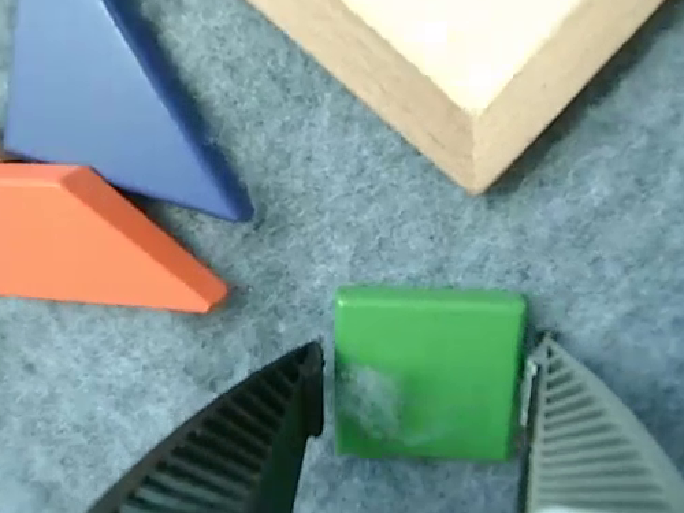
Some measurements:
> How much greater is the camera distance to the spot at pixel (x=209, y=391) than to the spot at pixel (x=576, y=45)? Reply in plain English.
My estimate is 3.2 cm.
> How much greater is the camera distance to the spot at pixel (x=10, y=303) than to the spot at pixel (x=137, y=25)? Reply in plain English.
My estimate is 2.1 cm.
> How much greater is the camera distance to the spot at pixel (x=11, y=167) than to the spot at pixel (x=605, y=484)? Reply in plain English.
My estimate is 2.9 cm.
